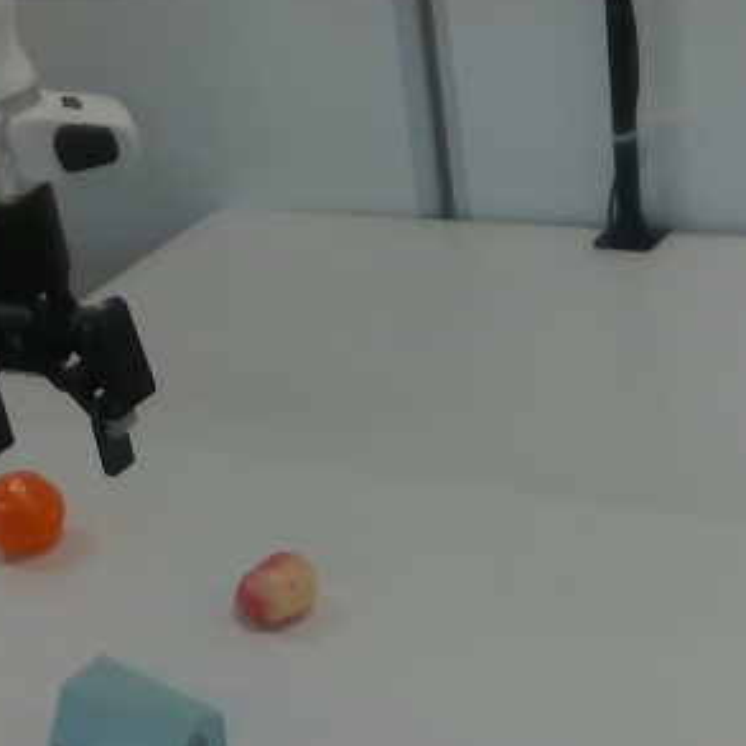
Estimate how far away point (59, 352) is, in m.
0.86
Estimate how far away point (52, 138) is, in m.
0.80
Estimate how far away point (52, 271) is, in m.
0.84
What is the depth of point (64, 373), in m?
0.86
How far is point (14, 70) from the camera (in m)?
0.79
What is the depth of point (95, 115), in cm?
80.5
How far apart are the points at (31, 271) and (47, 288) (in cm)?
1.4
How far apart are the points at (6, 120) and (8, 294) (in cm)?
9.1
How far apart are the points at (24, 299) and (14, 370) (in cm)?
5.4
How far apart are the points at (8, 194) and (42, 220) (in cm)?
2.3
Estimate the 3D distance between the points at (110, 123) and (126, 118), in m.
0.01
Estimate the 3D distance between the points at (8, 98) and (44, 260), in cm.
8.8
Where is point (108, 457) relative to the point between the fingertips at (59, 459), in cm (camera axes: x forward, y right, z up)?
-3.7, 3.6, -0.1
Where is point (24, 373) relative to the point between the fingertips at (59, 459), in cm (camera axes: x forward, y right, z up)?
-4.2, -1.1, 4.7
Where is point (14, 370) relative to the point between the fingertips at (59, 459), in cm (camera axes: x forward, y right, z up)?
-4.0, -1.7, 4.8
